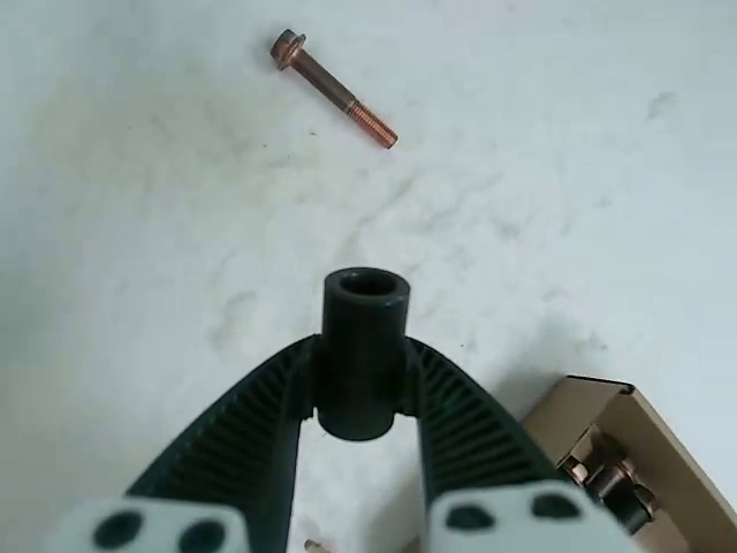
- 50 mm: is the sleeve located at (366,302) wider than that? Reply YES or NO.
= NO
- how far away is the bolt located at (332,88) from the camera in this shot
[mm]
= 261
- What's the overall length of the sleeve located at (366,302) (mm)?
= 43
